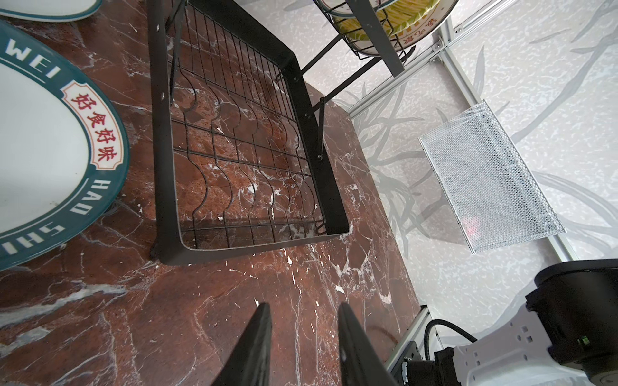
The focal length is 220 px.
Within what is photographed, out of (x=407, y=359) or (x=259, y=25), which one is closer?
(x=259, y=25)

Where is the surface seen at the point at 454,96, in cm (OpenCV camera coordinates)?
(48.7, -29.8, 71.6)

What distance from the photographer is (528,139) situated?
1.959 ft

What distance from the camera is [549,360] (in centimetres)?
24.7

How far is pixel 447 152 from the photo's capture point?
64.6cm

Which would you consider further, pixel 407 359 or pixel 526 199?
pixel 526 199

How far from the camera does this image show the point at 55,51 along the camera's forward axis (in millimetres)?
199

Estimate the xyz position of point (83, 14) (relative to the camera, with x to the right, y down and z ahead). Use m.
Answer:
(-0.237, -0.176, 0.228)

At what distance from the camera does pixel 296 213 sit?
404mm

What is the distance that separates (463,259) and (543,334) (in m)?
0.47

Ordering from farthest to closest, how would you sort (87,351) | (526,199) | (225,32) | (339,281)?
(526,199)
(225,32)
(339,281)
(87,351)

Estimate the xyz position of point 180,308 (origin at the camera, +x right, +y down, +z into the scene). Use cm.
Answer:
(-12.7, 10.9, 21.6)

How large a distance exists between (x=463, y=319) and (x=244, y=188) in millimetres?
758

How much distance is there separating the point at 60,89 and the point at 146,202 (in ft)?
0.39

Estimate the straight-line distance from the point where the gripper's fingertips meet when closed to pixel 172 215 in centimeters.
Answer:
14.2

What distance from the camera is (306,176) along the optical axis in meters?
0.47

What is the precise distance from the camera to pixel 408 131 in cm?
80.2

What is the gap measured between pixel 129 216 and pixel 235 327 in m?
0.16

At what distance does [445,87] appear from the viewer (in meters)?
0.73

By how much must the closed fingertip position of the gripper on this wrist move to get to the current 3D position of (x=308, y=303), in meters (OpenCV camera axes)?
(0.001, 0.114, 0.247)

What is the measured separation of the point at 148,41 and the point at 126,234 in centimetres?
23.8

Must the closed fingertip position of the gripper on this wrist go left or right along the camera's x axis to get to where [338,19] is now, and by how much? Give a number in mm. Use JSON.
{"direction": "right", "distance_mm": 43}

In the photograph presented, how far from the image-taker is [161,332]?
0.649ft

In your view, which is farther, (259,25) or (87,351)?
(259,25)

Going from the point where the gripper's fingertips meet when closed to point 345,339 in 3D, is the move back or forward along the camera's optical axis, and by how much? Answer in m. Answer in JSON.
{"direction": "back", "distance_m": 0.019}

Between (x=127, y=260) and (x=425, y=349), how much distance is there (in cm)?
62.2

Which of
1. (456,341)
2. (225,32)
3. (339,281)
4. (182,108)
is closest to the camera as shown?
(182,108)
